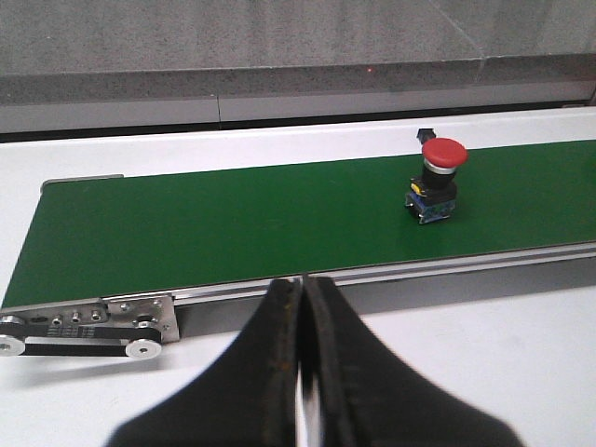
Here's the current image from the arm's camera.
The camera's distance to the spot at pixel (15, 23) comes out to 67 cm.
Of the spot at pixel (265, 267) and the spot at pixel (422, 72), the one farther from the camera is the spot at pixel (422, 72).
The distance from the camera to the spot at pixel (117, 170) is 58 cm.
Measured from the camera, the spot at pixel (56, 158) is 60 cm away.
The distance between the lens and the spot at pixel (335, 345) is 8 cm.
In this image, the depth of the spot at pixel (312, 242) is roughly 41 cm.
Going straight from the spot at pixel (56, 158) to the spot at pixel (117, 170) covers 9 cm.
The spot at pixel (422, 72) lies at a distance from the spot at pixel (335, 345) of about 61 cm.
